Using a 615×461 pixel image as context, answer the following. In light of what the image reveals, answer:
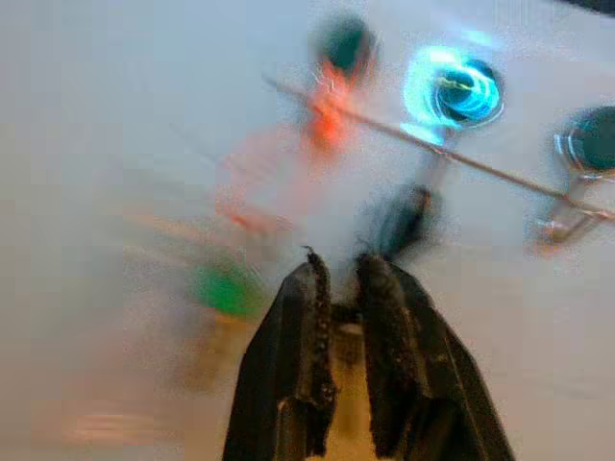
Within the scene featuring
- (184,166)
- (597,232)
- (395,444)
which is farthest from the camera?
(184,166)

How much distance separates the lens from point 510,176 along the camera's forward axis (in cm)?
13.8

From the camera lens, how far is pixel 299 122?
0.157m

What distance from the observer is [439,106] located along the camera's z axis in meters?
0.145

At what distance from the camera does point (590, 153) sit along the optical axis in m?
0.135

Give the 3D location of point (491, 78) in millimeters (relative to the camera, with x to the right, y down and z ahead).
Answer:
(68, -54, 143)

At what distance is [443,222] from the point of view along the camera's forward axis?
0.459ft

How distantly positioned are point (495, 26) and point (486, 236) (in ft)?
0.252

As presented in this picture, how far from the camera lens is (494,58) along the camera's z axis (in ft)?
0.468

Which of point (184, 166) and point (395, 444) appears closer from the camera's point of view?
point (395, 444)

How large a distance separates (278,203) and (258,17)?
0.079 metres

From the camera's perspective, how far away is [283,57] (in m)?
0.159

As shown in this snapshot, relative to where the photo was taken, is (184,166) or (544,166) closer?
(544,166)

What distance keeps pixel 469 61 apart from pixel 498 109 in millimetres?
21

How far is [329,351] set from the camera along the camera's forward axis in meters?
0.077

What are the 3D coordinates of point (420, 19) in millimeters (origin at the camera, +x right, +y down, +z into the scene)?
(43, -79, 148)

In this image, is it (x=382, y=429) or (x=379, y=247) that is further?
(x=379, y=247)

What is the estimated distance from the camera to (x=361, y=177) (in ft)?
0.489

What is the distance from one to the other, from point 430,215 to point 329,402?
0.090 m

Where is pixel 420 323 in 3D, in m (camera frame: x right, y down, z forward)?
(0.023, 0.020, 0.079)

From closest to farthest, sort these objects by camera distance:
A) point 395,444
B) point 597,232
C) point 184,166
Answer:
1. point 395,444
2. point 597,232
3. point 184,166

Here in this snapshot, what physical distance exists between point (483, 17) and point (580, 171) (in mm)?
66
